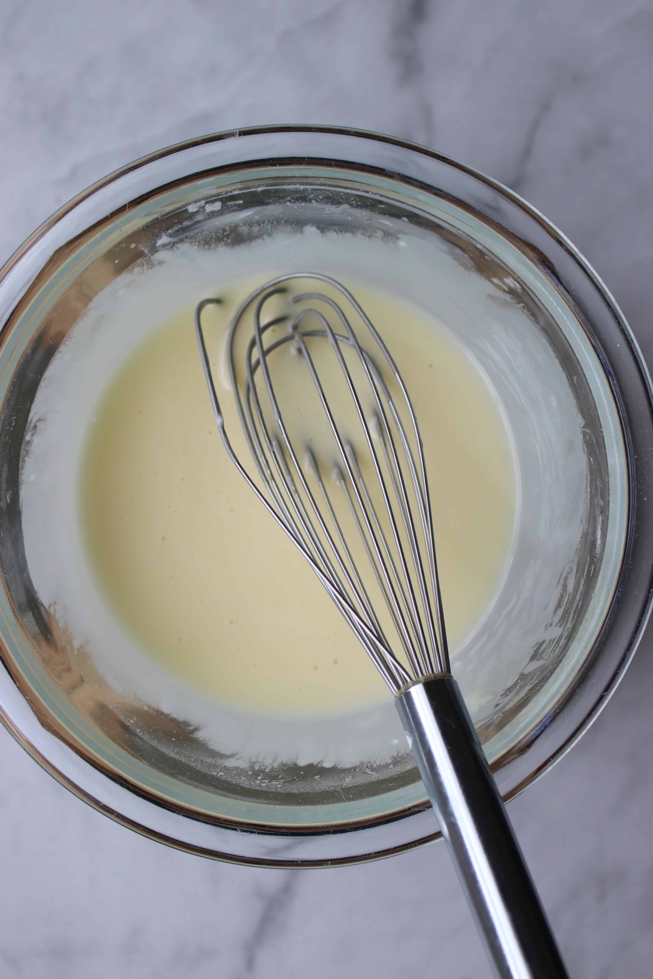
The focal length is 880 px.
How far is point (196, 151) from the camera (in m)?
0.269
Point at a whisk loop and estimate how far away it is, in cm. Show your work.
Position in the image: (381, 451)
Edge pixels: (272, 281), (422, 674)
Span in pixels = sqrt((422 - 272)^2 + (674 - 281)^2) = 421 px
Real span: about 14.0 cm
Depth = focal length * real span / span in pixels = 880 * 14.0 / 421 = 29.3 cm
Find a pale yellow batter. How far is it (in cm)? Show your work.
Position in the image: (238, 550)
Edge pixels: (91, 559), (514, 468)
Span in pixels = sqrt((514 - 91)^2 + (559 - 468)^2) = 433 px
Real span: about 15.0 cm
Depth = focal length * real span / span in pixels = 880 * 15.0 / 433 = 30.5 cm
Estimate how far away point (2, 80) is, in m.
0.306
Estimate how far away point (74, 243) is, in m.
0.275
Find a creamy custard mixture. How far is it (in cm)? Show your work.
Position in the image: (209, 532)
Edge pixels: (185, 719), (326, 234)
Span in pixels = sqrt((326 - 185)^2 + (719 - 234)^2) = 505 px
Real span: about 17.6 cm
Depth = focal length * real span / span in pixels = 880 * 17.6 / 505 = 30.7 cm
